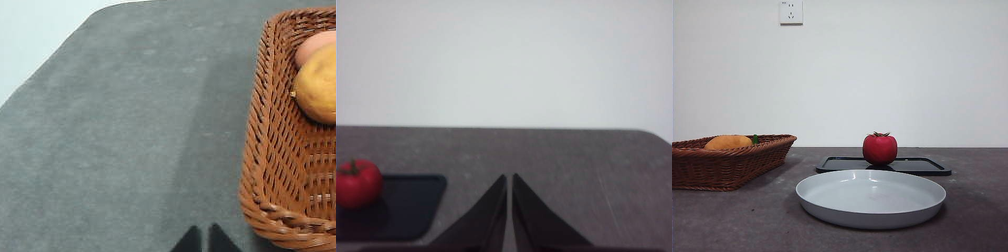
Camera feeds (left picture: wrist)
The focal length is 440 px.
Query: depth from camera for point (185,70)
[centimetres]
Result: 49.1 centimetres.
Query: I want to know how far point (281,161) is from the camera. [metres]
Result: 0.263 metres.
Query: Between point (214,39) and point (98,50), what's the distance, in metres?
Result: 0.155 metres.
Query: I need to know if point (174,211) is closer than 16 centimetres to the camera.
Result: No.
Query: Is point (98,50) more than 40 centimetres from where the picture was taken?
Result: Yes.
